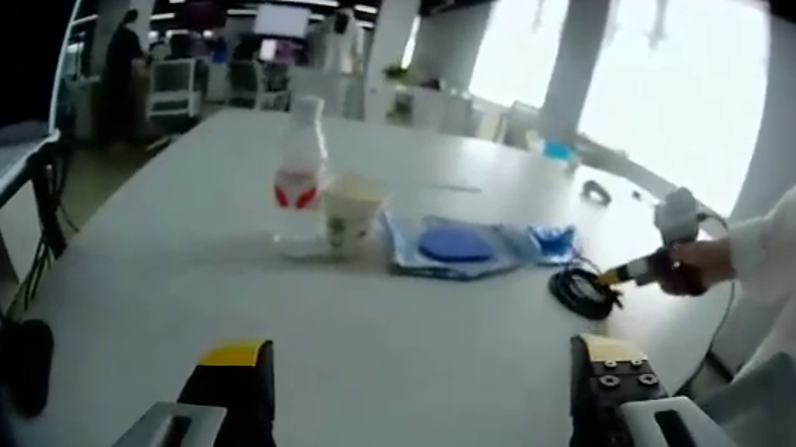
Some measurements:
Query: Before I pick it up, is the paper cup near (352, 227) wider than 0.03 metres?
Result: yes
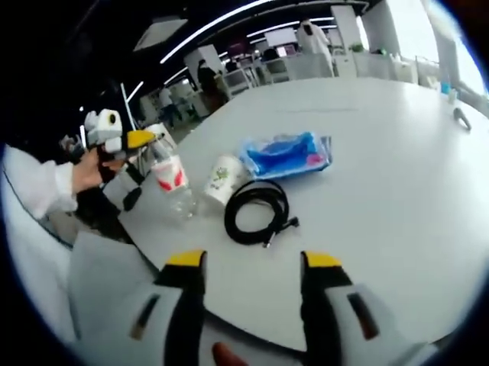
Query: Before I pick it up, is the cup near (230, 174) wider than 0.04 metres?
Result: yes
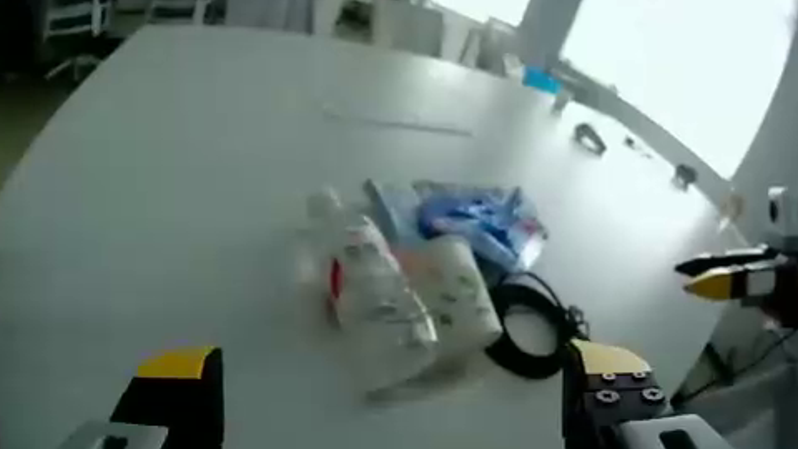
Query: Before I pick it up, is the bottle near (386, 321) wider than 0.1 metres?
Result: no
